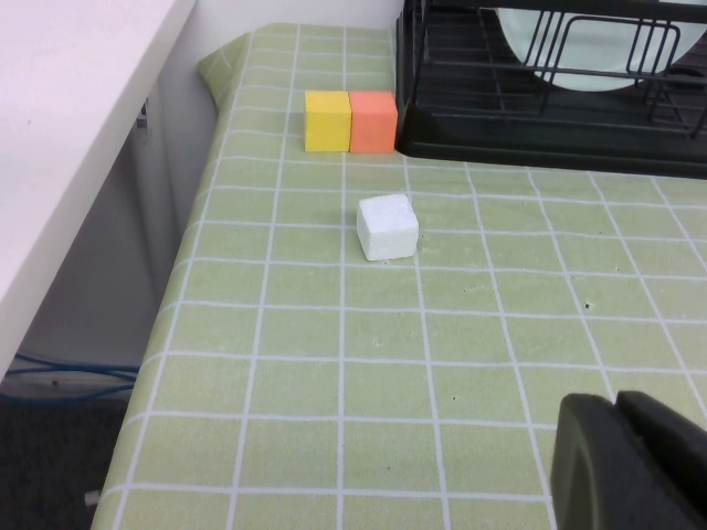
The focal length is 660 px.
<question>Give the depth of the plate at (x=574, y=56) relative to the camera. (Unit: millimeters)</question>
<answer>Approximately 594 mm</answer>
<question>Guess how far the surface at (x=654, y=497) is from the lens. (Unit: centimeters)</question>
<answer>Approximately 7.9 cm</answer>
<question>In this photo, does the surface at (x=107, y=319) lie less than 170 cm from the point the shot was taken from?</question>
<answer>Yes</answer>
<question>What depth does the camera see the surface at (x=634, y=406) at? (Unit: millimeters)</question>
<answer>Approximately 104 mm</answer>
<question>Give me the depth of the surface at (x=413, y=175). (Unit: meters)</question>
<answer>Approximately 0.534 m</answer>
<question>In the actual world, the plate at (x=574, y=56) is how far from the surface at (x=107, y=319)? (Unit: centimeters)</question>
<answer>Approximately 80.7 cm</answer>
